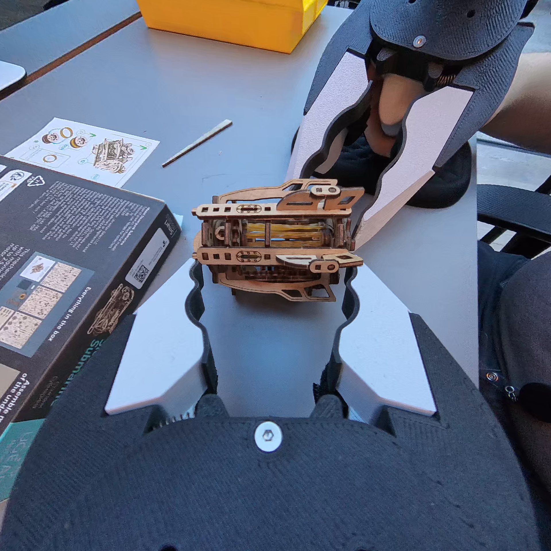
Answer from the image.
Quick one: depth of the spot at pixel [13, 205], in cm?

around 16.8 centimetres

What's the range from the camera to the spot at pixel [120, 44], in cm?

around 37.5 centimetres

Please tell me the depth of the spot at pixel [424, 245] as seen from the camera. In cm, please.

around 20.7 centimetres

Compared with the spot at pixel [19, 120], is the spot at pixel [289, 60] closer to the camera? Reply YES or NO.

NO

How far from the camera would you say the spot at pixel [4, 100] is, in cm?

around 29.8 centimetres

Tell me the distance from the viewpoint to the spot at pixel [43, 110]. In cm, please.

around 29.0 centimetres

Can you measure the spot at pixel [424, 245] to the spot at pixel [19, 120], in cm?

around 47.6 centimetres

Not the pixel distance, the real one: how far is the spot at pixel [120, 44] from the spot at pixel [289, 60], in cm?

around 27.5 centimetres

